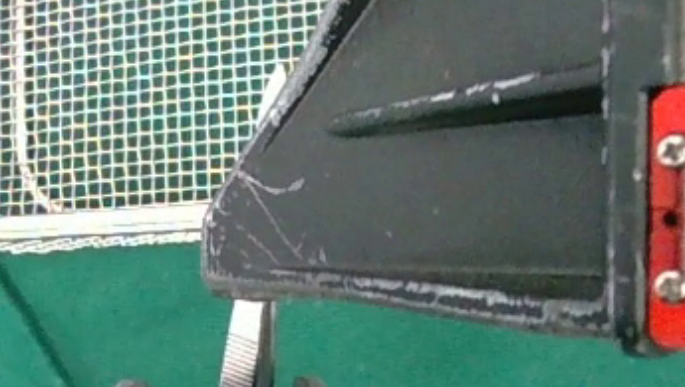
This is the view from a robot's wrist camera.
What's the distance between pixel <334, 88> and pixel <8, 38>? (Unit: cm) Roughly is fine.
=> 23 centimeters
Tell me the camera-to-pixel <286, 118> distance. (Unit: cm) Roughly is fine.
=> 13 centimeters
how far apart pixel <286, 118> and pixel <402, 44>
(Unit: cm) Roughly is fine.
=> 2 centimeters
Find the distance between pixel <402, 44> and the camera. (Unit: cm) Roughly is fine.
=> 11 centimeters
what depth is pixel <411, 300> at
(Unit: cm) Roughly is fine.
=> 10 centimeters
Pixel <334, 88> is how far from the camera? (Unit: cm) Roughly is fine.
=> 12 centimeters
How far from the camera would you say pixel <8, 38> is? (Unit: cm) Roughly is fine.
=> 32 centimeters
